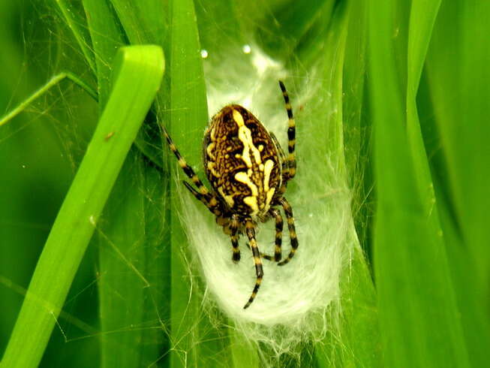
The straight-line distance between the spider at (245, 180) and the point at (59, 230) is 2.4cm.
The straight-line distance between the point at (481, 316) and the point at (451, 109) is 2.0cm.
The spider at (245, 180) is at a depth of 7.5cm.
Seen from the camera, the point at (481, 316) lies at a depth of 6.9cm.
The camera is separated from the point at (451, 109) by 7.4cm.
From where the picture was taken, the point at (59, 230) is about 5.6cm away.
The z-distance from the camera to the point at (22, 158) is 7.4cm.
